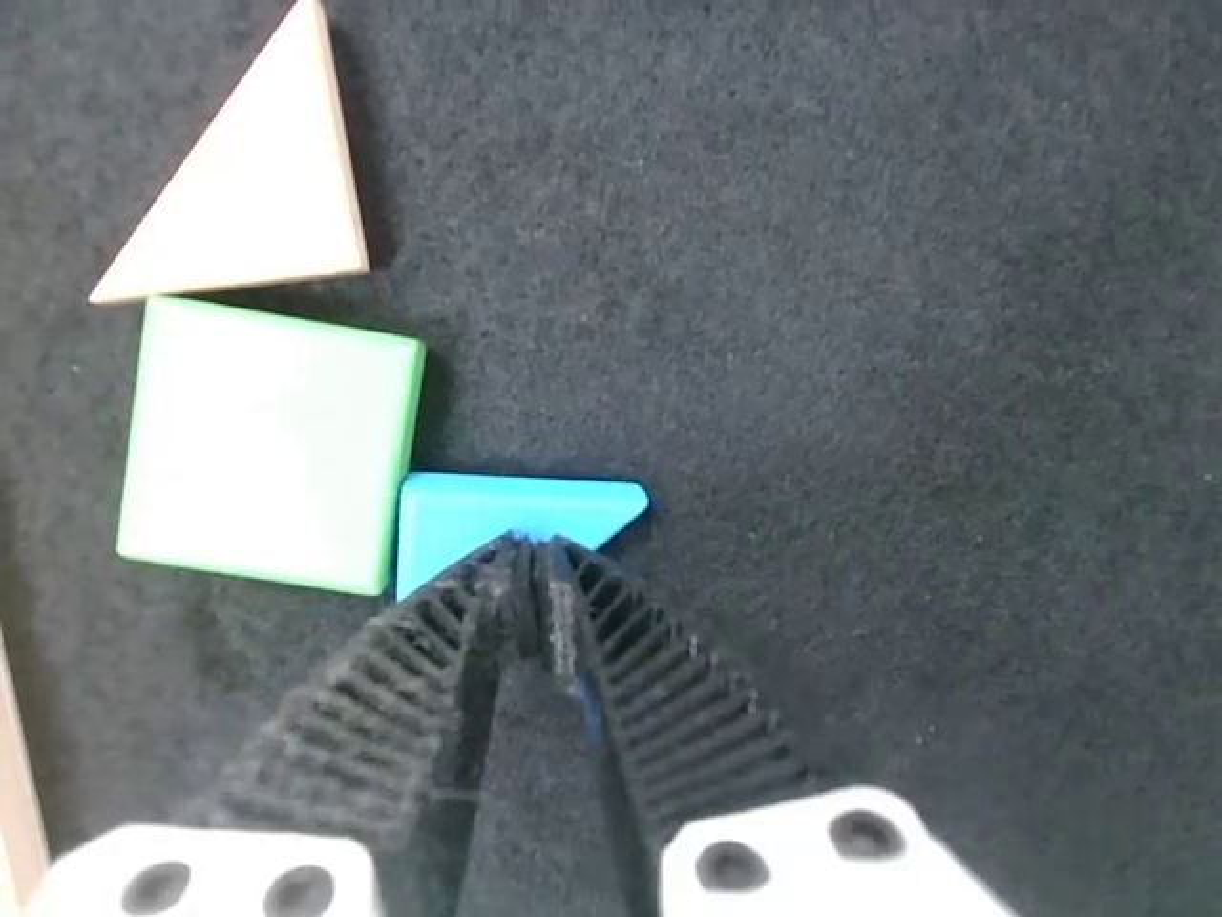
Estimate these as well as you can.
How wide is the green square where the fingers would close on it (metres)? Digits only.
0.037
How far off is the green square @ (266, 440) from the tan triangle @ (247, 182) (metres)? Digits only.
0.035
